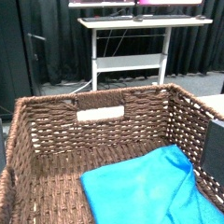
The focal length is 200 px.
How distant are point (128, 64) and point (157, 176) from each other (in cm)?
196.7

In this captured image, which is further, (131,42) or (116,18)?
(131,42)

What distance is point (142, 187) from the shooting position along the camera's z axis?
287mm

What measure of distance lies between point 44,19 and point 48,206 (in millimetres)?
2092

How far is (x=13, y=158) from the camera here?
0.198 metres

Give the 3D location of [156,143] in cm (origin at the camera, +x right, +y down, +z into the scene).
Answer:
(8.2, 5.9, 39.9)

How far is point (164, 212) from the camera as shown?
253 millimetres

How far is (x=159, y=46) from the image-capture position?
2.369 m

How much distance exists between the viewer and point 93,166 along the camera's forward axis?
0.341m

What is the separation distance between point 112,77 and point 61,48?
0.725m

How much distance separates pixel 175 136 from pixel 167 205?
0.139m

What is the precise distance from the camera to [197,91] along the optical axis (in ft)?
7.706

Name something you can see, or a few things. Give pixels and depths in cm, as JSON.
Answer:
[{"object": "blue cloth", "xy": [146, 191], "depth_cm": 28.2}, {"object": "basket", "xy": [102, 135], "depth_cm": 36.6}]

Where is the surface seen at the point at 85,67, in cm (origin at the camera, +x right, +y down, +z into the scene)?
(-31.8, -52.2, 236.8)

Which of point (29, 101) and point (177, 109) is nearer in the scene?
point (29, 101)

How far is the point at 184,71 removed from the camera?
270.6 cm

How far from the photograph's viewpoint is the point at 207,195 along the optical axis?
305 mm

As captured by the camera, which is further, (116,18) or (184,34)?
(184,34)
